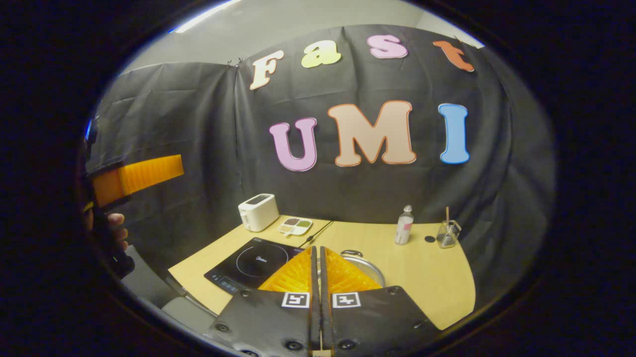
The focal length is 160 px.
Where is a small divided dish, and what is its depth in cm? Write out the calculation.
Position in the image: (295, 226)
Opposite edges: (278, 226), (311, 226)
Size in the image = 311 - 278 = 33 px
Physical size ≈ 17.0 cm
Depth = focal length * physical size / size in the image = 160 * 17.0 / 33 = 82.4 cm
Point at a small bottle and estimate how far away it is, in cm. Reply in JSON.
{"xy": [404, 225], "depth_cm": 54.8}
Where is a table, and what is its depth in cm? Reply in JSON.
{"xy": [432, 277], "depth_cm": 33.5}
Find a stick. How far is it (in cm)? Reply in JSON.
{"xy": [447, 214], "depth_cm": 51.1}
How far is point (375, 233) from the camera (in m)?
0.68
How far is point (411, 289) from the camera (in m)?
0.32
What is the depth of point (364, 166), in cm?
71.7
